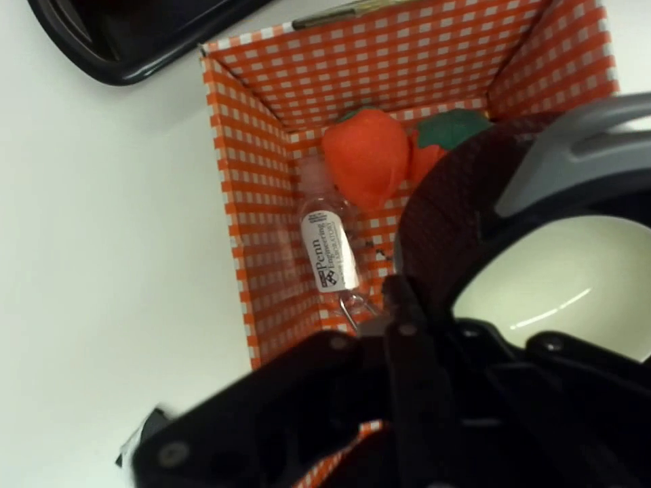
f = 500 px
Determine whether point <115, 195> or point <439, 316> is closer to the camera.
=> point <439, 316>
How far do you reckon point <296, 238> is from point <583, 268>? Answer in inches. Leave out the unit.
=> 6.7
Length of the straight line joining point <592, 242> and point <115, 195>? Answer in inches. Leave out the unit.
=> 11.5
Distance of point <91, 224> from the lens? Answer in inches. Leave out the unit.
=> 13.6
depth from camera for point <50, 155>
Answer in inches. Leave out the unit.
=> 13.7
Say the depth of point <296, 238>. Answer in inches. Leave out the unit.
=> 12.4
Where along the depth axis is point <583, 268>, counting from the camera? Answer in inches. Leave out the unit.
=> 7.4
